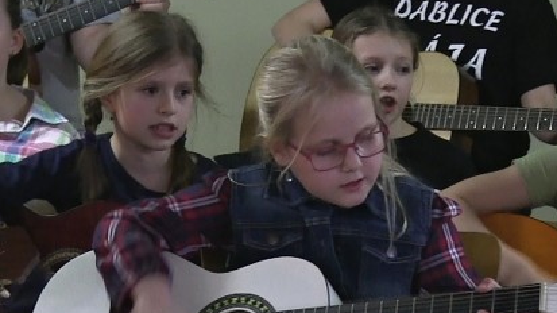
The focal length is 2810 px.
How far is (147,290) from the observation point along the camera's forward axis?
4.42 metres

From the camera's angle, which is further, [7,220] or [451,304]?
[7,220]

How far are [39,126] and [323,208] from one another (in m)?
2.02

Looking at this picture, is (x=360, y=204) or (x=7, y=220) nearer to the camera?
(x=360, y=204)

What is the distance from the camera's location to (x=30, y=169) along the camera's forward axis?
18.0ft

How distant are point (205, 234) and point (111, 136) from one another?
1.08m

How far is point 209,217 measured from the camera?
461 cm

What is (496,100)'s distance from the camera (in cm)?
684

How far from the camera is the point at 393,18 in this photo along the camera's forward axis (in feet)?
21.2

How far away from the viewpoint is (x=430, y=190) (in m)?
4.48

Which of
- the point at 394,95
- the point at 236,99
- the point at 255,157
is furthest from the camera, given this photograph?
the point at 236,99

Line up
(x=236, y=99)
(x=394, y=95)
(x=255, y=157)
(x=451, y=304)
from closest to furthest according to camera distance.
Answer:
(x=451, y=304)
(x=255, y=157)
(x=394, y=95)
(x=236, y=99)

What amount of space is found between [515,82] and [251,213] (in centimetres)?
247

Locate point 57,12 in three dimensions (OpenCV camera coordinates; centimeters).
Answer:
(-53, -35, 675)

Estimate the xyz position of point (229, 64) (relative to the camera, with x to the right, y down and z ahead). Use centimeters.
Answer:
(-14, -27, 816)

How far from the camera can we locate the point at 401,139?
646 cm

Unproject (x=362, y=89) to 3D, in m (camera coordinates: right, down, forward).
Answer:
(0.13, -0.11, 4.46)

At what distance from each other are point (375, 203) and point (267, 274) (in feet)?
0.71

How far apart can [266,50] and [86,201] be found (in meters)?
2.60

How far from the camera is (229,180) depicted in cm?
462

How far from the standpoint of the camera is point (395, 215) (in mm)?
4404

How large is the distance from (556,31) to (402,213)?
103 inches

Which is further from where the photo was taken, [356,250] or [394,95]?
[394,95]
